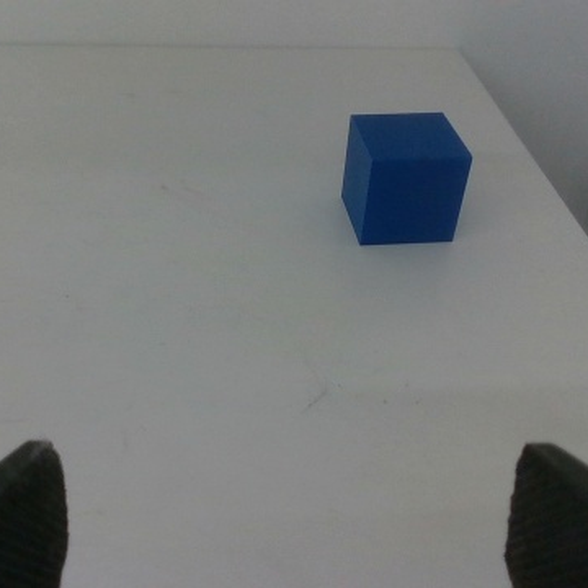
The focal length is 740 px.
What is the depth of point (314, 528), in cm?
25.4
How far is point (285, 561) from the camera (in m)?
0.244
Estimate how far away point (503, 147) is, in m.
0.476
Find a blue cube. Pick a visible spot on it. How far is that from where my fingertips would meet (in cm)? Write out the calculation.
Where the fingertips would meet: at (287, 497), depth ~ 11.9 cm
Blue cube: at (404, 177), depth ~ 35.8 cm
Forward = object depth - fingertip depth = 35.8 - 11.9 = 23.9 cm
Right of the fingertips ~ 7.1 cm
Down from the fingertips ~ -9.1 cm
Total distance = sqrt(forward**2 + right**2 + down**2) = sqrt(23.9**2 + 7.1**2 + (-9.1)**2) = 26.5 cm
